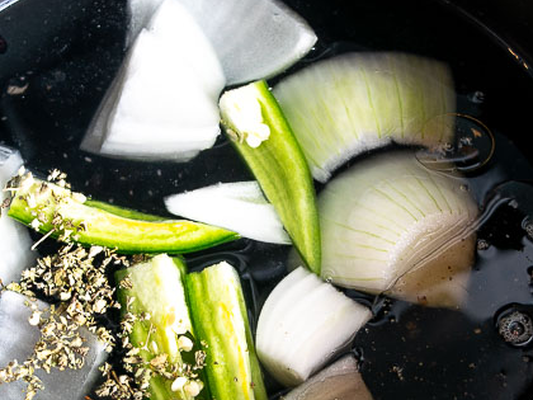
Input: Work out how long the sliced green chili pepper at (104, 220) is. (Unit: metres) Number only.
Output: 0.062
